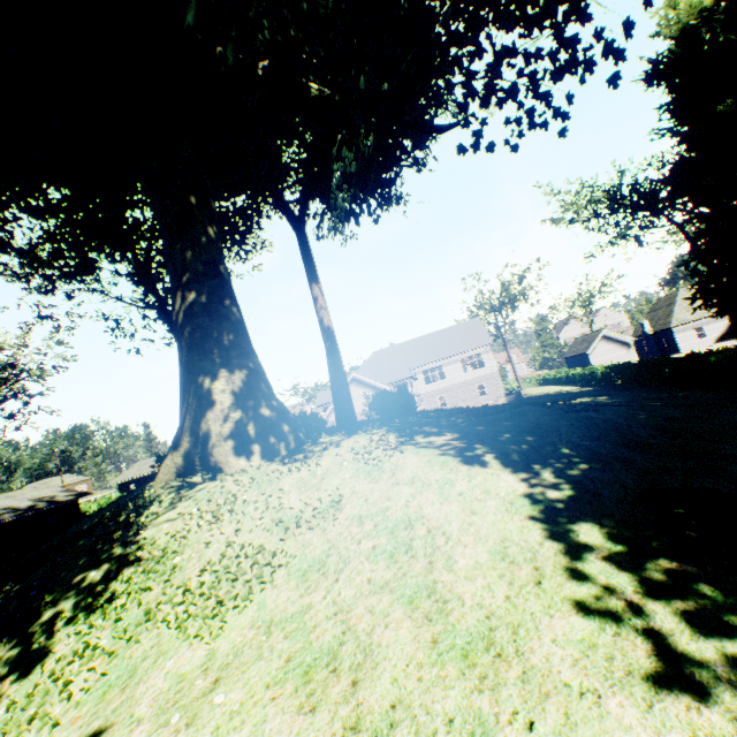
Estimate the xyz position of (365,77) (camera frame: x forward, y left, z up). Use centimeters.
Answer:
(909, 7, 718)

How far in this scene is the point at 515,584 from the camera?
160 inches

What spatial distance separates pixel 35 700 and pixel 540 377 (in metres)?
66.4

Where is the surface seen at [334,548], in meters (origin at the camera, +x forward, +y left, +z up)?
(5.40, 0.50, -2.64)

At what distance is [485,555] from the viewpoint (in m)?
4.66

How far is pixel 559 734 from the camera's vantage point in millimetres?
2475

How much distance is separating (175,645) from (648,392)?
99.3ft

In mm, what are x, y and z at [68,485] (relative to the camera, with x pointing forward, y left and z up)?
(79625, 64820, -25256)

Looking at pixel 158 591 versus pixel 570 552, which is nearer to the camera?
pixel 570 552

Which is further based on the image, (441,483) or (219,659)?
(441,483)

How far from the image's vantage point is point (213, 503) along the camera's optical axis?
797cm

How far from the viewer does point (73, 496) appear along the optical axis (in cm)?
3306

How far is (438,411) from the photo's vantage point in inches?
542

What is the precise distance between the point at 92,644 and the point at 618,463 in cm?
852

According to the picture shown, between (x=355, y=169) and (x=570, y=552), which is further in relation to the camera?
(x=355, y=169)

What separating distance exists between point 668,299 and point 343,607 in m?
64.2

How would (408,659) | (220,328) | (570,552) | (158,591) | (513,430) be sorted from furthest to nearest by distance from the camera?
(220,328)
(513,430)
(158,591)
(570,552)
(408,659)

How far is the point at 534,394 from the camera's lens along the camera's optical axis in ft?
136

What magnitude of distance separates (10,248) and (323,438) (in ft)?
51.7

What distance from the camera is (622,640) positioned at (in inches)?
119

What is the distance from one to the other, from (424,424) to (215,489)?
18.9ft

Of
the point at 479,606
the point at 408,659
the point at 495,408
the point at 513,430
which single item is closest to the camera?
the point at 408,659

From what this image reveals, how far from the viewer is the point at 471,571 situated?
14.4 feet
